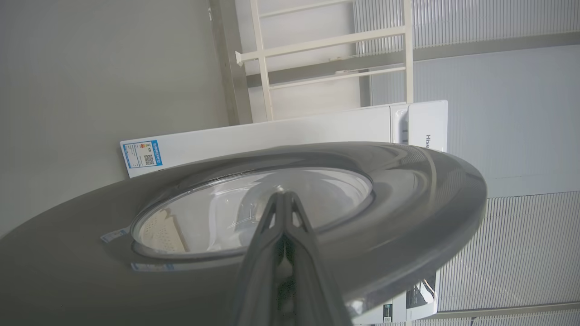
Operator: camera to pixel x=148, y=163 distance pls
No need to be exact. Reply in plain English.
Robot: The estimated depth of pixel x=148, y=163 from the camera is 56 cm.
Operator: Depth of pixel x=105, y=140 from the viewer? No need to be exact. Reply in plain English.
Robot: The picture puts pixel x=105, y=140 at a depth of 52 cm.
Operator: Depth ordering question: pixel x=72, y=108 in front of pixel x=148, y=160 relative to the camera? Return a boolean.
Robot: True
